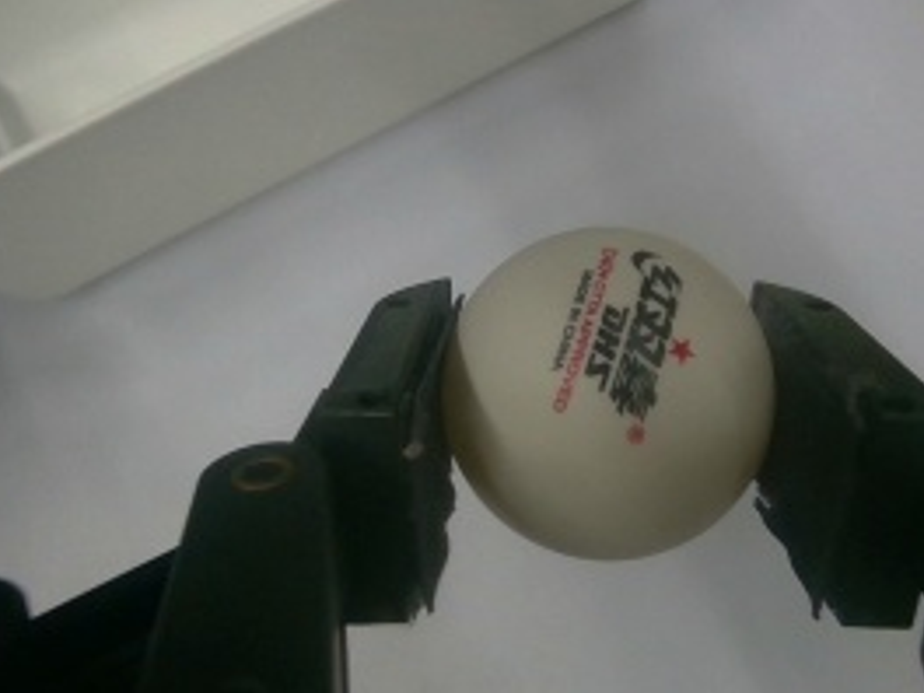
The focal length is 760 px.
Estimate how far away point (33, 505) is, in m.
0.253
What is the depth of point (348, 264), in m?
0.275
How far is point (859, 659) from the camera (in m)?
0.257
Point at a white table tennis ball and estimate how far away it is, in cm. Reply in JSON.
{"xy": [610, 362], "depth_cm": 8.4}
